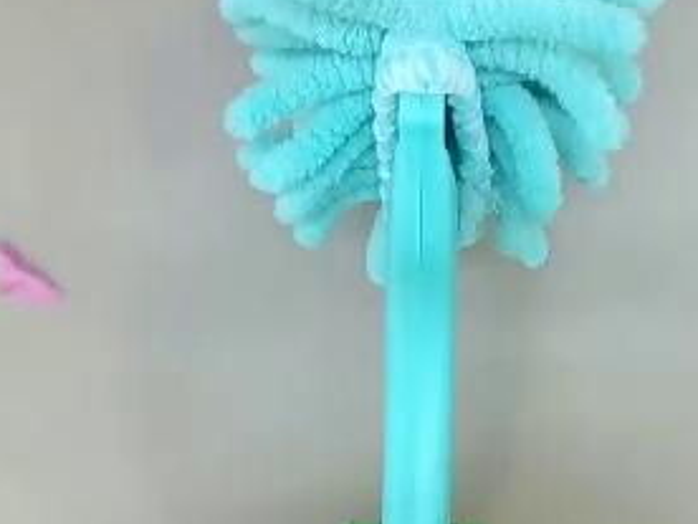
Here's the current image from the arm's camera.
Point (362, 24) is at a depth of 5.0 inches.
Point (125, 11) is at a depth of 9.8 inches.
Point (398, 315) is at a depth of 4.8 inches.
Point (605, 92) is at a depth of 5.2 inches.
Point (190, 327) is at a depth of 9.7 inches.
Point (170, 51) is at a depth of 9.7 inches.
